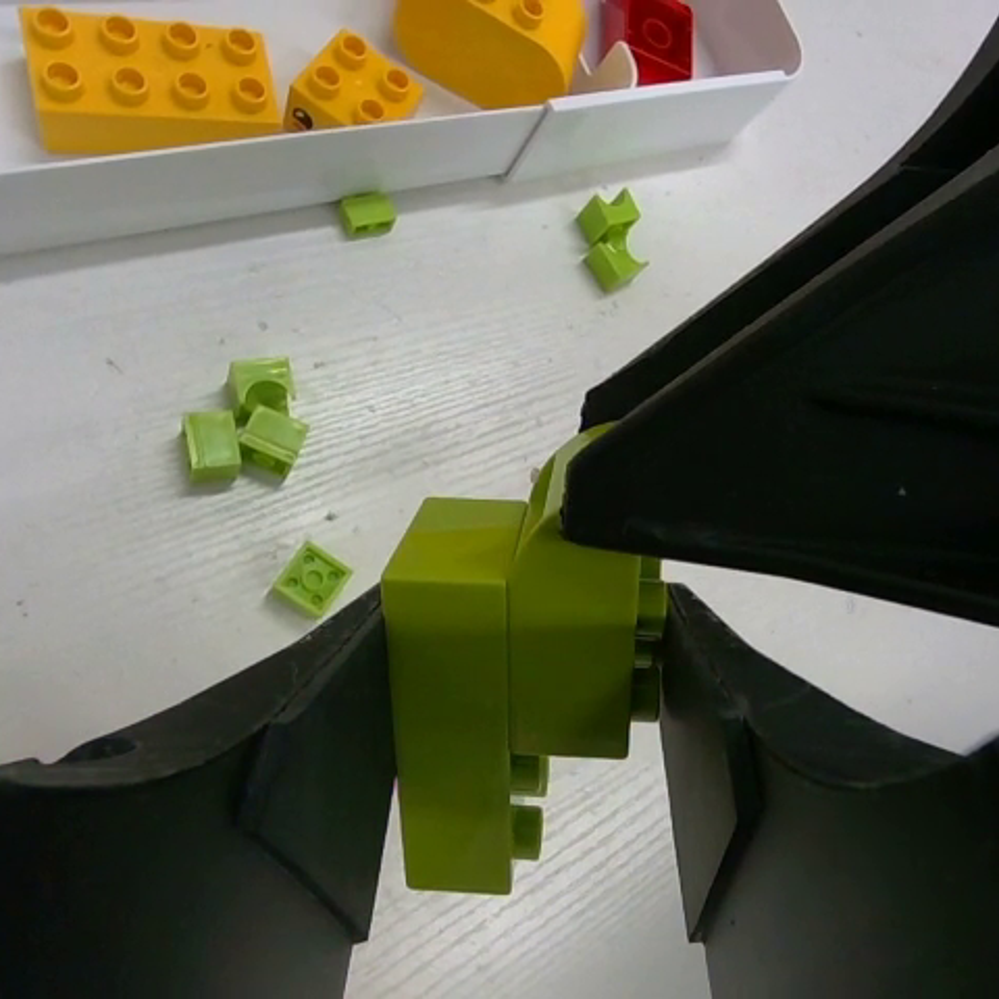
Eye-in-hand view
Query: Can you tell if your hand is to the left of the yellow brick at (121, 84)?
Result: No
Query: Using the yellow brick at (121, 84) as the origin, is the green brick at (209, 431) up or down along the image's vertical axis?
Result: Down
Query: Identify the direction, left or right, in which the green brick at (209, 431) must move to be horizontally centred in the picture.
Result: Right
